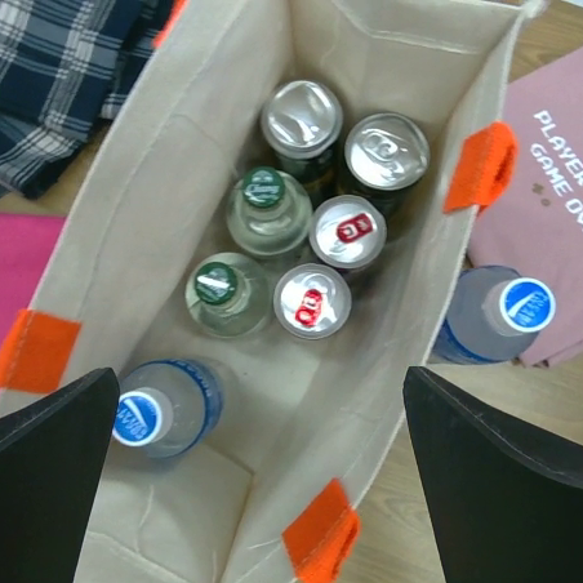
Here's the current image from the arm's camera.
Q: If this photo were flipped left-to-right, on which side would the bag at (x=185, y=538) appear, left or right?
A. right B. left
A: A.
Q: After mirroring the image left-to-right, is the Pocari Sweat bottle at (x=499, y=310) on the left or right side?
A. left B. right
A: A.
